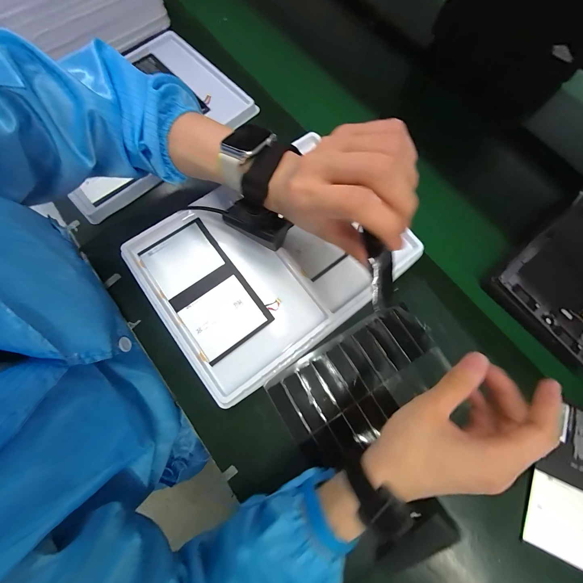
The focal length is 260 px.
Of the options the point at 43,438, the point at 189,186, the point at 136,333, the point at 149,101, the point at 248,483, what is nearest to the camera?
the point at 43,438

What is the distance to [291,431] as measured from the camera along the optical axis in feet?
1.011

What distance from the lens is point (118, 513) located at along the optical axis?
0.219 metres

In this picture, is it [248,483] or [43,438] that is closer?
[43,438]

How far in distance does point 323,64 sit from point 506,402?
0.627m

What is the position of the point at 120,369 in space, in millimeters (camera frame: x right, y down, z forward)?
(-212, 97, 318)

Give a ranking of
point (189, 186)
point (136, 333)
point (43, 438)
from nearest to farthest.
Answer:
point (43, 438) → point (136, 333) → point (189, 186)

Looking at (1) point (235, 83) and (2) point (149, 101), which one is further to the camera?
(1) point (235, 83)

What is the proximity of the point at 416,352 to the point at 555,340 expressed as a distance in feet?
0.588

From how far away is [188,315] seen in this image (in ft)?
1.024

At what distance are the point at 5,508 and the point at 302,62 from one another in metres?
0.712

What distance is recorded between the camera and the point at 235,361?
0.300 metres

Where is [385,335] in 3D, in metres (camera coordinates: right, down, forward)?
(0.126, 0.059, 0.346)

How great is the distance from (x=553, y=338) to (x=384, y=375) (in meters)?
0.225

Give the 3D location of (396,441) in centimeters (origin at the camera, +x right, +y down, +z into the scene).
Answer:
(8.2, 11.8, 20.2)

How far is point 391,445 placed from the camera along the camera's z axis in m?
0.203

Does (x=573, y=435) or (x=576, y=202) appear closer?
(x=573, y=435)

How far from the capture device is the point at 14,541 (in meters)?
0.147

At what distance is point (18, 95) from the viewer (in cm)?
20.6

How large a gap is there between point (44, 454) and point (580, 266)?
633 mm

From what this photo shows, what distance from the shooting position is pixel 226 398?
0.284 m

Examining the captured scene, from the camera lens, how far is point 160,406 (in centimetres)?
34.6

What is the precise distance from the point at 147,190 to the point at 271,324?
29.0cm
